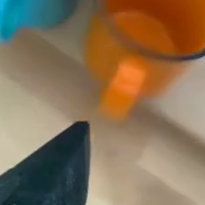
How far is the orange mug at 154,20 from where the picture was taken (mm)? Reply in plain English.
The orange mug at 154,20 is at a depth of 322 mm.

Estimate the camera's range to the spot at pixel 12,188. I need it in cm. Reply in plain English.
The spot at pixel 12,188 lies at roughly 6.7 cm from the camera.

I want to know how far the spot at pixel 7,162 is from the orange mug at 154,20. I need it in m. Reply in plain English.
The actual distance between the spot at pixel 7,162 and the orange mug at 154,20 is close to 0.182 m.

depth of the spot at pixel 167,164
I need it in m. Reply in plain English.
The spot at pixel 167,164 is at a depth of 0.365 m.

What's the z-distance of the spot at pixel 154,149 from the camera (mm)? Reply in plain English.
From where the picture was taken, the spot at pixel 154,149 is about 367 mm away.

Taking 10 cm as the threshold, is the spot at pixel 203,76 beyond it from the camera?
yes

